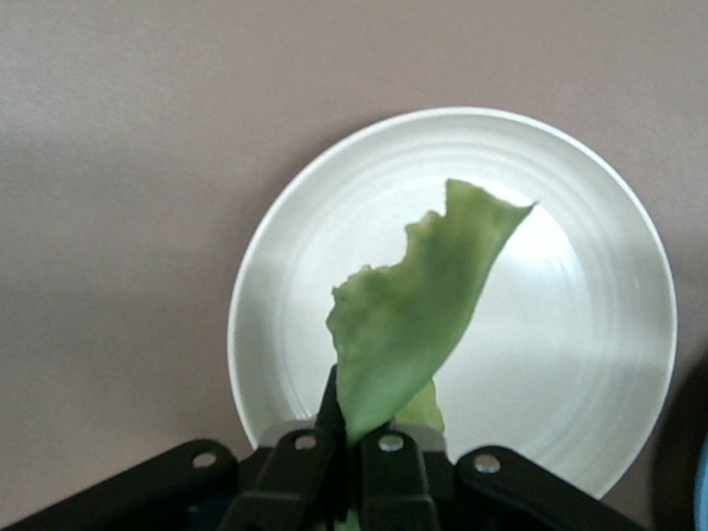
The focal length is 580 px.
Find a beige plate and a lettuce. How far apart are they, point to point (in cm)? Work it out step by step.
Beige plate: at (589, 325), depth ≈ 26.8 cm
Lettuce: at (415, 303), depth ≈ 12.4 cm
Gap across the image ≈ 9.2 cm
Depth gap = 26.8 - 12.4 = 14.4 cm
Total distance = √(gap across the image² + depth gap²) = √(9.2² + 14.4²) = 17.1 cm
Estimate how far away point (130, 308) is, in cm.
25.6
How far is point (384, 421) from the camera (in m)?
0.129
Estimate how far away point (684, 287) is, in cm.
28.6
